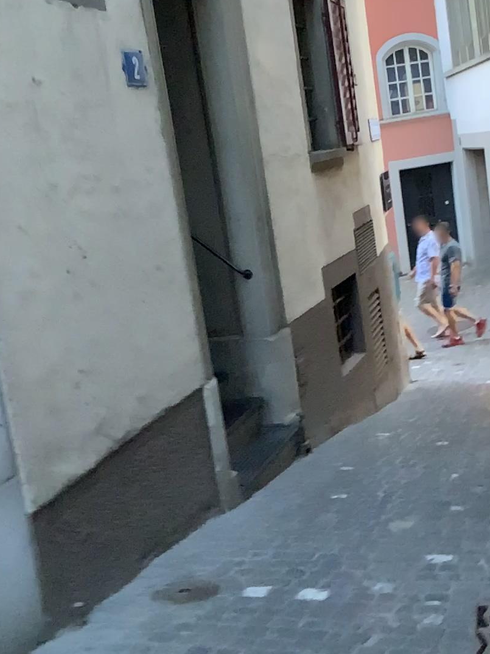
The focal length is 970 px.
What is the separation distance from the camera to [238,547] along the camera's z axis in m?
4.31

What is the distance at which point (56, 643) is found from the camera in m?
3.31

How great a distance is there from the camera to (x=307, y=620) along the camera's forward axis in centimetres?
343

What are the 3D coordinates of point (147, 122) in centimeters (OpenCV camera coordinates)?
(-46, -96, 453)

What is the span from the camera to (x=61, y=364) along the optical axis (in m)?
3.69

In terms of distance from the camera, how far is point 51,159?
146 inches

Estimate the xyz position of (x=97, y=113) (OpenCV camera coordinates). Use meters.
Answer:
(-0.62, -0.89, 4.06)

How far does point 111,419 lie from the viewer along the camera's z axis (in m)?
4.03

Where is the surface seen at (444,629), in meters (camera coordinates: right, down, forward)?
(0.67, 1.02, 3.29)

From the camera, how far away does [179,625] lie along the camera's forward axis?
343cm

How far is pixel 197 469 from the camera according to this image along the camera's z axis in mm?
4763

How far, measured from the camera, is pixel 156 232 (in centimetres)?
457

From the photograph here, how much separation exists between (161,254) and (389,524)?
5.44ft
